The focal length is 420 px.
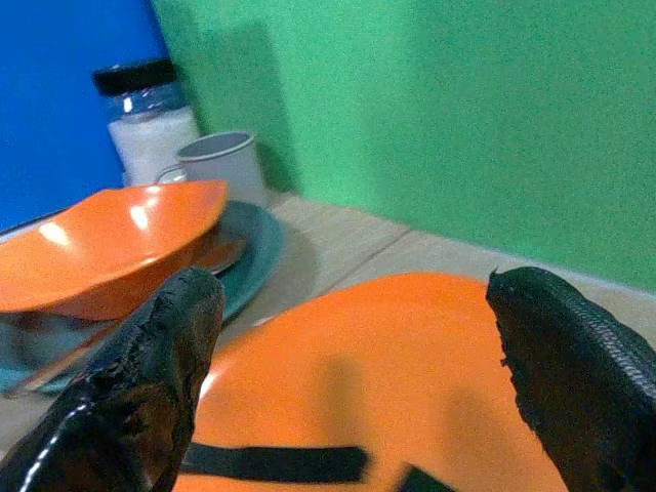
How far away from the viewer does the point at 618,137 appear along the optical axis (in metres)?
0.238

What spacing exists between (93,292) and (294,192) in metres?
0.266

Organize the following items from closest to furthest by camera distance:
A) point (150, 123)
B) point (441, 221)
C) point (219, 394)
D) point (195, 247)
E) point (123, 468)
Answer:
point (123, 468)
point (219, 394)
point (195, 247)
point (441, 221)
point (150, 123)

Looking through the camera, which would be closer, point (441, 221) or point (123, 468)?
point (123, 468)

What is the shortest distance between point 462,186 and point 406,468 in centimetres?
21.7

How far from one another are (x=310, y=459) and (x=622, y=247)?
23.3 cm

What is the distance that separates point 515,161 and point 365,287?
5.36 inches

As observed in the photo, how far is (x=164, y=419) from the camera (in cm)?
6.7

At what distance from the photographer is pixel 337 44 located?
34.7 centimetres

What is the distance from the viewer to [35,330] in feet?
0.989

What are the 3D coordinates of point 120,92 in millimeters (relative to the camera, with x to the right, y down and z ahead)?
(-247, -179, 492)

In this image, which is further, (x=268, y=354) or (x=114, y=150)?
(x=114, y=150)

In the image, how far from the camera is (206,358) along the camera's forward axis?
0.087 metres

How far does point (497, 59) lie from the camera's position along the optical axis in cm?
26.4

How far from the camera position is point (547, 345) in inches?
2.96

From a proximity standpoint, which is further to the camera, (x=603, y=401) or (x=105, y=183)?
(x=105, y=183)

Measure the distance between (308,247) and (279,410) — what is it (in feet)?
0.566

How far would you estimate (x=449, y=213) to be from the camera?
34.9 centimetres

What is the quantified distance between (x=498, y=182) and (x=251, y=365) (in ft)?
0.704

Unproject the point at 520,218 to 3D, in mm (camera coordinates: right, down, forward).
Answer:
(142, -18, 307)

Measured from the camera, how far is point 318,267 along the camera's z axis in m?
0.340

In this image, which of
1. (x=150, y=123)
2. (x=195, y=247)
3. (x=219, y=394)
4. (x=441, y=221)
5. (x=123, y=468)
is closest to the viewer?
(x=123, y=468)

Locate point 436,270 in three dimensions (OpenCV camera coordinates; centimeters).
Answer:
(8.2, 2.0, 31.5)
